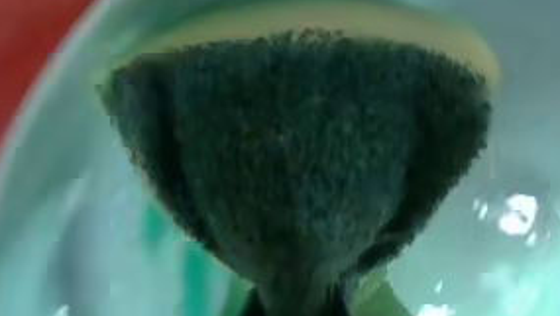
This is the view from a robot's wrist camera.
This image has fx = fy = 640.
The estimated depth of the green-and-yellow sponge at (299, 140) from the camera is 8.7 cm.
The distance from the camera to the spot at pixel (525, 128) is 12.7 cm.
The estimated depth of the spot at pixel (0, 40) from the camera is 10.6 cm.
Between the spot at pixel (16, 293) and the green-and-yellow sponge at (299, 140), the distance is 6.2 cm.
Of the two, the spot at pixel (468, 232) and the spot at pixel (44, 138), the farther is the spot at pixel (468, 232).
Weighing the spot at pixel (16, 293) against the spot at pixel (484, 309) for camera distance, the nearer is the spot at pixel (16, 293).
